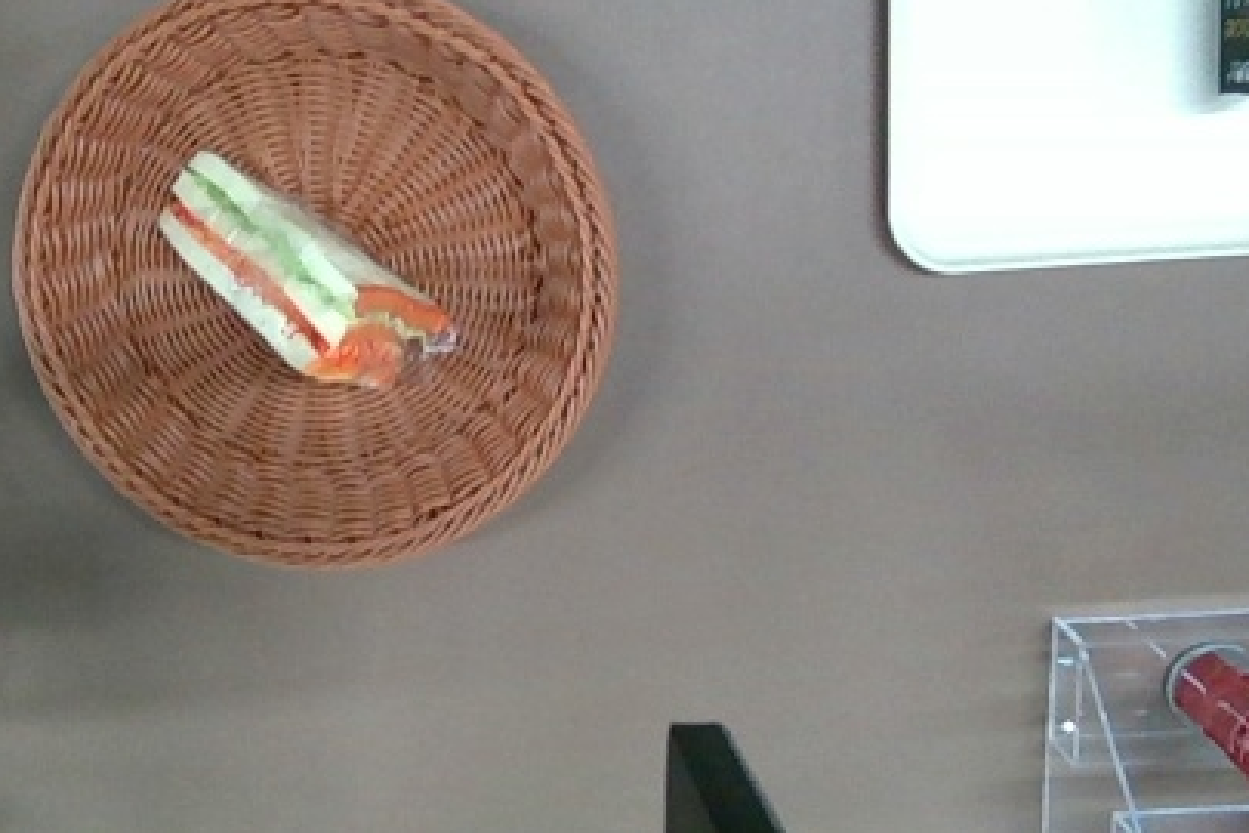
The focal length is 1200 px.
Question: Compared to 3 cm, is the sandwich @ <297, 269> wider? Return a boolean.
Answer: True

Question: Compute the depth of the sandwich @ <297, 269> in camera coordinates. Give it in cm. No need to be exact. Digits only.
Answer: 52

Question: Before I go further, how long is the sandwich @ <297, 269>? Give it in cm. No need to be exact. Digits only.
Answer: 14

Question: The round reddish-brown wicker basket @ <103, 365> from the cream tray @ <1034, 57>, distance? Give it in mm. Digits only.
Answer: 496

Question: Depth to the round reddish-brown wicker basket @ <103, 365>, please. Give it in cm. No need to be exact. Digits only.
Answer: 61

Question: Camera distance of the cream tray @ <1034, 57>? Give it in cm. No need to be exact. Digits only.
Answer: 60

